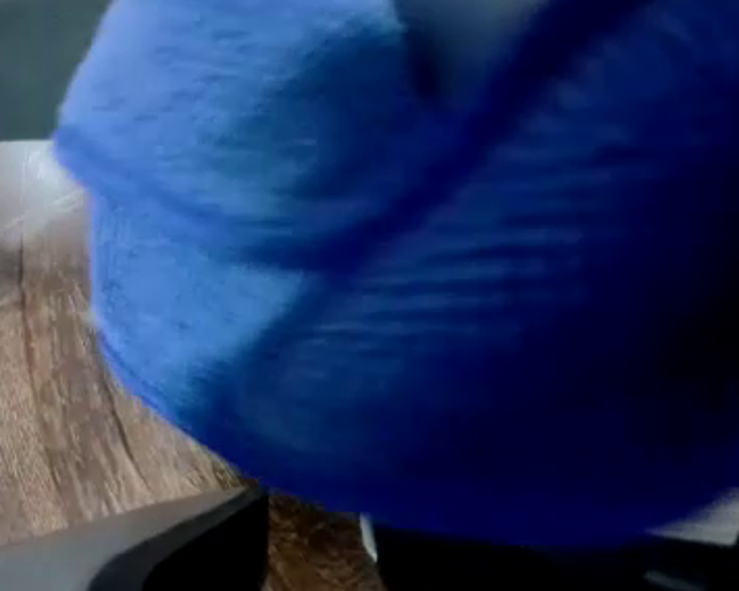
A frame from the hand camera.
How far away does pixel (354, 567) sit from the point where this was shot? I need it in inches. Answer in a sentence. Pixel (354, 567) is at a depth of 3.4 in.
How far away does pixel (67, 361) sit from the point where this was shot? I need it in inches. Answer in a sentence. Pixel (67, 361) is at a depth of 3.8 in.
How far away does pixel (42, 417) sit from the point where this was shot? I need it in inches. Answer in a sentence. Pixel (42, 417) is at a depth of 3.2 in.
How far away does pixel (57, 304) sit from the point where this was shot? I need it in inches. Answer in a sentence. Pixel (57, 304) is at a depth of 4.2 in.
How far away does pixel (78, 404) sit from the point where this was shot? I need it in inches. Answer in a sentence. Pixel (78, 404) is at a depth of 3.5 in.
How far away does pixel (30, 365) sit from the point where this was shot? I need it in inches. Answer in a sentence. Pixel (30, 365) is at a depth of 3.5 in.
